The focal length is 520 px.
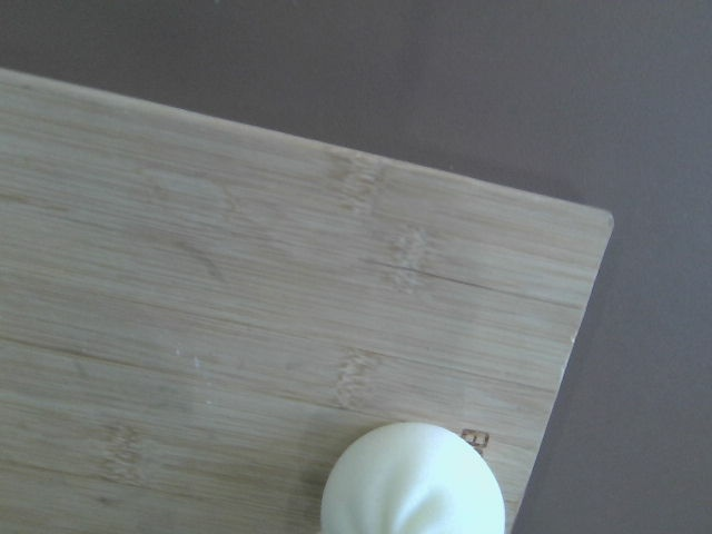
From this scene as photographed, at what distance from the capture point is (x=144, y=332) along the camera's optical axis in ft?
0.565

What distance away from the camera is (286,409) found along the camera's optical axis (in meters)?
0.179

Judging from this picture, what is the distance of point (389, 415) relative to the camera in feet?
0.592

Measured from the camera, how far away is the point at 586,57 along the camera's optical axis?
174 mm

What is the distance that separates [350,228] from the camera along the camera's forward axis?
0.550 feet

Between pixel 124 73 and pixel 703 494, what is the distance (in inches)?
10.67

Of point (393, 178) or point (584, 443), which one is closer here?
point (393, 178)

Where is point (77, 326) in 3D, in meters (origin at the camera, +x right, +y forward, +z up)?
(-0.092, 0.171, -0.019)

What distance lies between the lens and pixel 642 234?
0.612ft

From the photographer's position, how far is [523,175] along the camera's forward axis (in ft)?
0.594

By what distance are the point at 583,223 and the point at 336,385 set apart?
99 mm

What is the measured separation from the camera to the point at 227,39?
17.0 cm

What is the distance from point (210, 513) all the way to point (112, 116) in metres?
0.139

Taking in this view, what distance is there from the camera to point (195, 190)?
0.538ft

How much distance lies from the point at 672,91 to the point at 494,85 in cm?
6.2

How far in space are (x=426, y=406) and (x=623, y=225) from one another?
0.096 metres

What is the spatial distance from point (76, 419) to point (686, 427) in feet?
0.748

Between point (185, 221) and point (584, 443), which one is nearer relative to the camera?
point (185, 221)

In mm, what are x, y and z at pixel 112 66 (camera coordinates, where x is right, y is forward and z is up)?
(-80, 170, 67)

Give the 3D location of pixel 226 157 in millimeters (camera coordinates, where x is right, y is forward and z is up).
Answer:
(-41, 163, 35)
